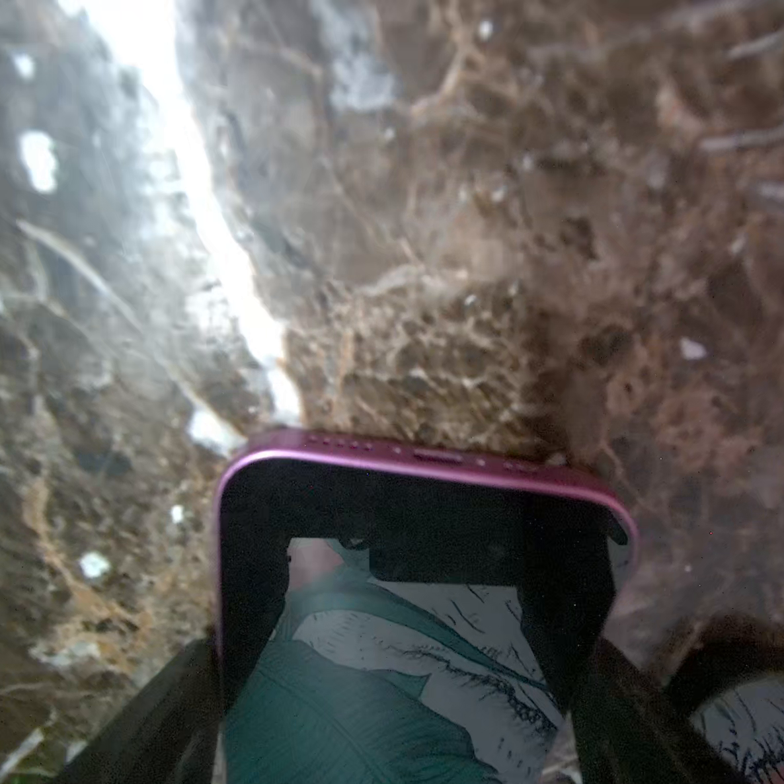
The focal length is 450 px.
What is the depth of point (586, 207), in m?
0.062
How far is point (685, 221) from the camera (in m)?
0.063
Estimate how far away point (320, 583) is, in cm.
8.0
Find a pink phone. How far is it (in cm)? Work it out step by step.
Position in the image: (425, 574)
Edge pixels: (221, 611), (607, 611)
Apparent span = 607 - 221 = 386 px
Real span ≈ 7.1 cm
Depth = focal length * real span / apparent span = 450 * 7.1 / 386 = 8.3 cm
